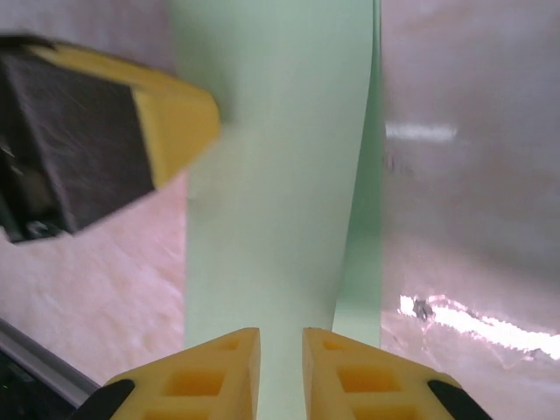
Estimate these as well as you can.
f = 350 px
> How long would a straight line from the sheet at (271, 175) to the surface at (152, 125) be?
Approximately 5.8 cm
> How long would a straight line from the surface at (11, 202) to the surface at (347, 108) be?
Approximately 11.7 cm
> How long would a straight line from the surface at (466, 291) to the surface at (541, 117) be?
Approximately 5.9 cm
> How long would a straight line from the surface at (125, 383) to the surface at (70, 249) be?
Approximately 22.7 cm
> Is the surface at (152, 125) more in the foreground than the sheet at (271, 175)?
Yes
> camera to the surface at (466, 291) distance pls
Approximately 11.8 cm
